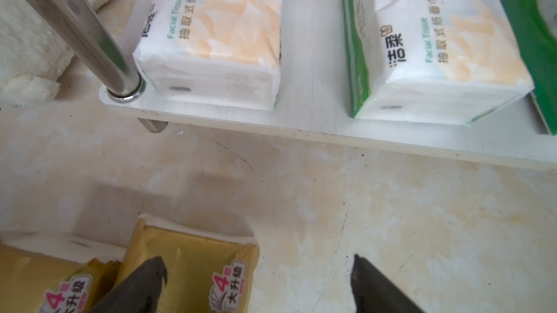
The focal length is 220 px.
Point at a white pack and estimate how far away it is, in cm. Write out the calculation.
Position in the image: (206, 55)
Edge pixels: (145, 24), (279, 30)
Apparent span = √((279 − 145)² + (30 − 24)²) = 134 px
Real span ≈ 8.1 cm
Depth = focal length × real span ÷ apparent span = 220 × 8.1 ÷ 134 = 13.3 cm
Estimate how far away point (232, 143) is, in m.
0.24
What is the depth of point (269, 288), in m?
0.19
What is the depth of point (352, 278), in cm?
9.3
